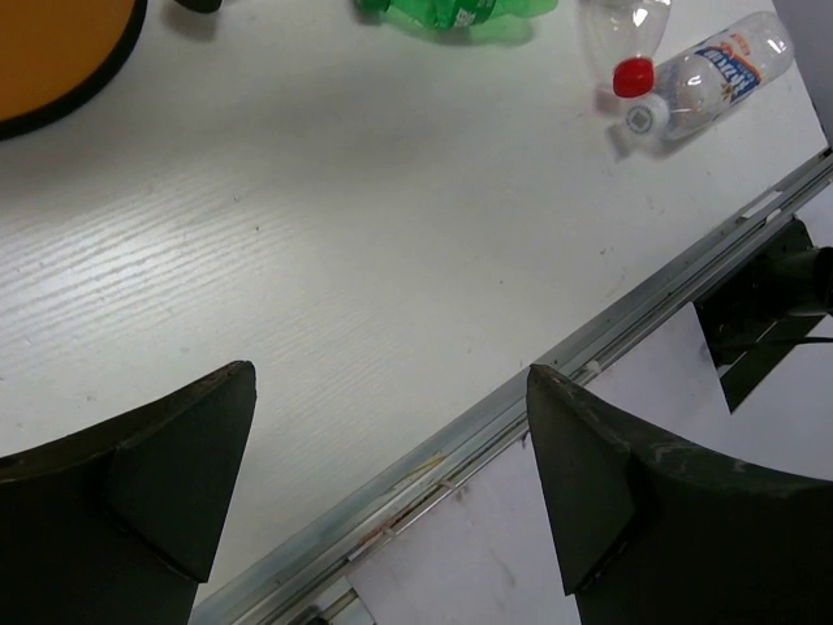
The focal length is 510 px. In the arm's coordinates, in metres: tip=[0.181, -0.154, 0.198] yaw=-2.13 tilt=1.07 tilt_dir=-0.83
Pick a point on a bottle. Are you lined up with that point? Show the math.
Bottle: at (719, 72)
Where the gripper would land if it went straight down: (270, 379)
Gap right in the picture ≈ 0.340 m
Gap up in the picture ≈ 0.250 m
Picture right, in the arm's axes = (cos(yaw), sin(yaw)) = (cos(-2.13), sin(-2.13)) = (-0.531, -0.848)
Picture up, in the arm's axes = (-sin(yaw), cos(yaw)) = (0.848, -0.531)
Move = gap right × picture right + gap up × picture up = 0.340 × (-0.531, -0.848) + 0.250 × (0.848, -0.531) = (0.031, -0.421) m
Target = tip + move = (0.181, -0.154) + (0.031, -0.421) = (0.212, -0.575) m
Length of the move = √(0.031² + (-0.421)²) = 0.422 m
Lined up (within 0.02 m)? 0.422 ≥ 0.02, so no
